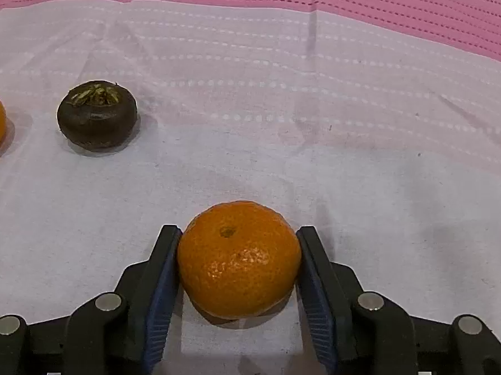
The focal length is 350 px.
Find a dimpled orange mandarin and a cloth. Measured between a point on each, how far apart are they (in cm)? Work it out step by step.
Dimpled orange mandarin: at (237, 253), depth: about 9.4 cm
Cloth: at (468, 149), depth: about 15.3 cm
Offset in the image plane: about 12.4 cm
Depth offset = 15.3 - 9.4 = 5.9 cm
Straight-line distance = sqrt(offset in the image plane^2 + depth offset^2) = sqrt(12.4^2 + 5.9^2) = 13.7 cm
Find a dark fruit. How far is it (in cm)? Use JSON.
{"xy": [97, 114], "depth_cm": 14.4}
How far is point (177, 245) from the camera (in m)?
0.11
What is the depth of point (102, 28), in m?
0.22
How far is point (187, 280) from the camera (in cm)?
9.6
